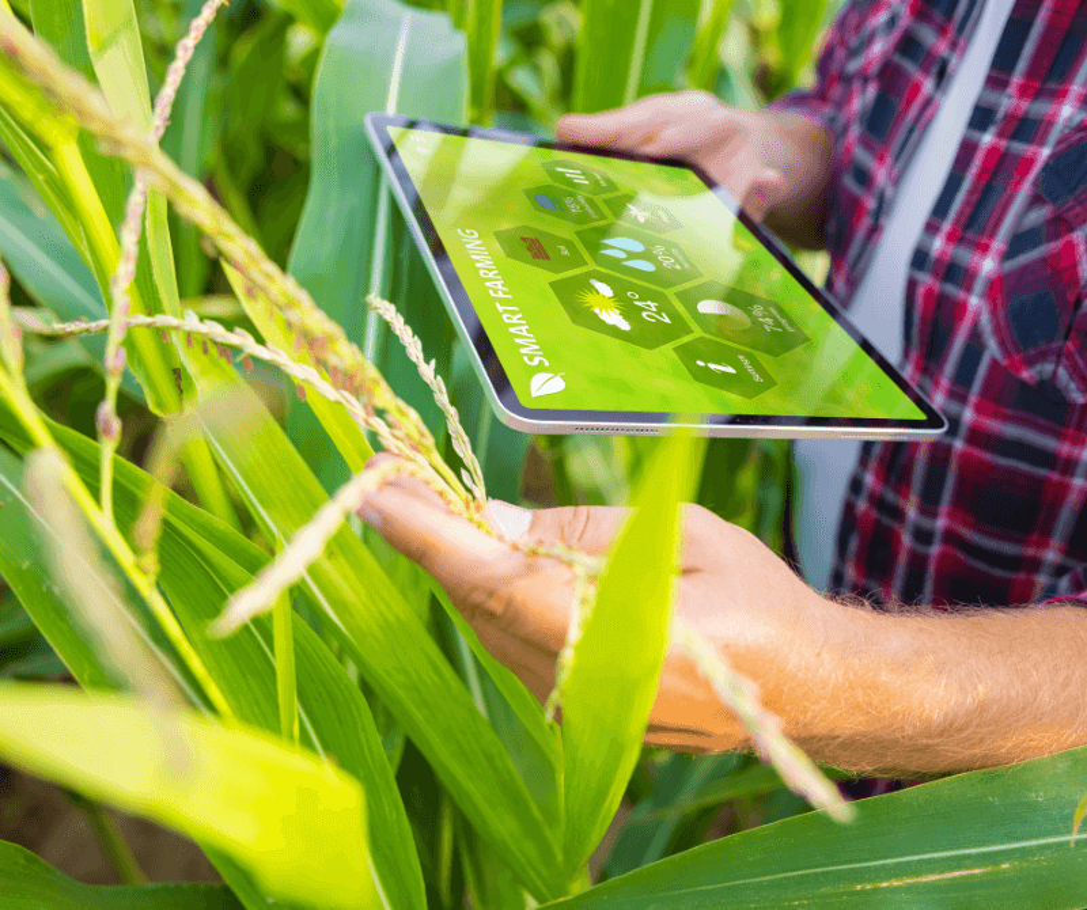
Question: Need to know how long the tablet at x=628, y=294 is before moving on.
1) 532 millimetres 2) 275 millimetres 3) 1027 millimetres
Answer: 2

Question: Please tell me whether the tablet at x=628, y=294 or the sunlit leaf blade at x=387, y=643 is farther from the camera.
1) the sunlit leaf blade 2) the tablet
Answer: 2

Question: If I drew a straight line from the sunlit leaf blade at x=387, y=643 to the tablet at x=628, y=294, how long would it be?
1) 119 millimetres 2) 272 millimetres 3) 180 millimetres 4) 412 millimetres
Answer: 3

